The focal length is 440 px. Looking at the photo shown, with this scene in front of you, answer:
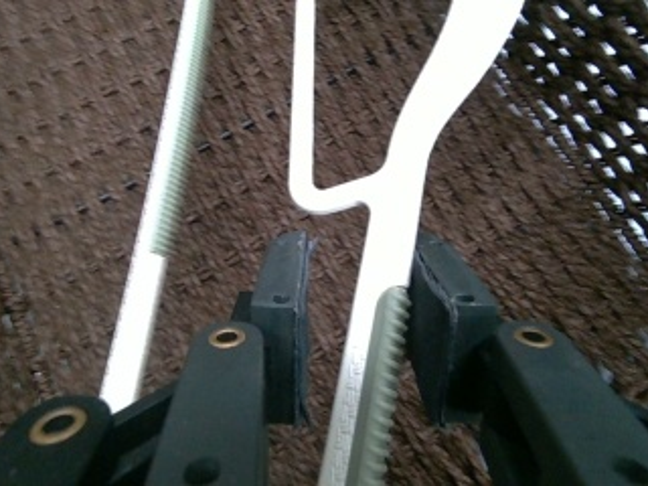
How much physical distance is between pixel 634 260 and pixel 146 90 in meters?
0.24

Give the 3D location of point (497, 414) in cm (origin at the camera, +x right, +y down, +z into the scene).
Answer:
(2.8, 2.8, 7.1)

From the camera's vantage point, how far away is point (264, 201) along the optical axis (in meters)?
0.20

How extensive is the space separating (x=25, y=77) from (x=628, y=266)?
299 mm

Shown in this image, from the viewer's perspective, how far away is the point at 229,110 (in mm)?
211

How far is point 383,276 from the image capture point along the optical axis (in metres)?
0.09

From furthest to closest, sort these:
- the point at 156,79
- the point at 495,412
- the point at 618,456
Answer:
1. the point at 156,79
2. the point at 495,412
3. the point at 618,456

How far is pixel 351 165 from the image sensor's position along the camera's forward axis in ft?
0.68

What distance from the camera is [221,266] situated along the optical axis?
0.19 metres

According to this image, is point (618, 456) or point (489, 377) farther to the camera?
point (489, 377)

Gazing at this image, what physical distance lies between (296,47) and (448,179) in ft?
0.33

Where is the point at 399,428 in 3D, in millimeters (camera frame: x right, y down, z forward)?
(30, 75, 177)

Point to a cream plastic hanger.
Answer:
[393,183]

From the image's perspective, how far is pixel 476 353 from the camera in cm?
7.5

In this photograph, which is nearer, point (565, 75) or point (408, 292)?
point (408, 292)

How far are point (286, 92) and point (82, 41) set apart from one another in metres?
0.11

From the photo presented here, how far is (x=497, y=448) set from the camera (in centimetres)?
6.9

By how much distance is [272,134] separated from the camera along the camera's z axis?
20.9 cm
